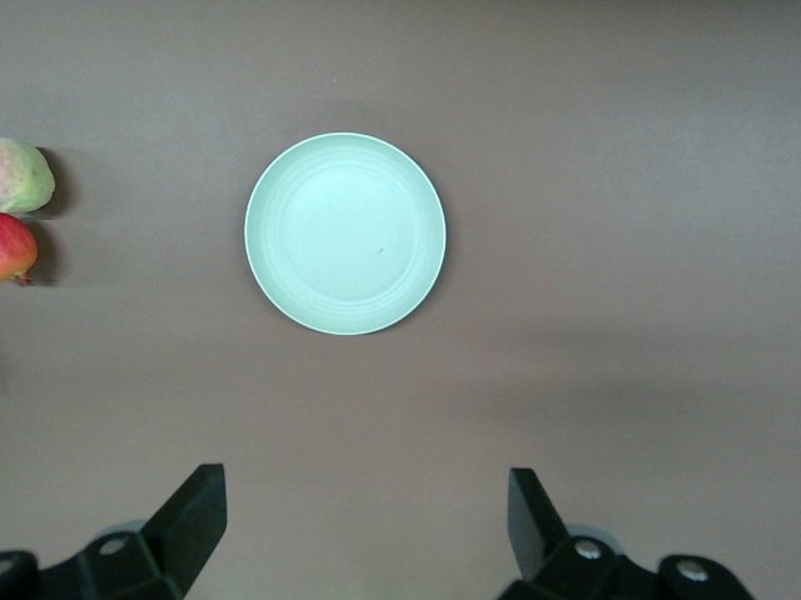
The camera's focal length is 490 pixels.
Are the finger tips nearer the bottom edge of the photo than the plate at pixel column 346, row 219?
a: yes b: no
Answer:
a
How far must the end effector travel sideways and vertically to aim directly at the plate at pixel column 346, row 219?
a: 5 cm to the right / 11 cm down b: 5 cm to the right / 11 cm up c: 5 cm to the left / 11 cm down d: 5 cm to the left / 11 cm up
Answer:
d
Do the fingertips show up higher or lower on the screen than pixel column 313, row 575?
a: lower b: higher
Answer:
b
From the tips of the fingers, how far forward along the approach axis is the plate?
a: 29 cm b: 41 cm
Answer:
b
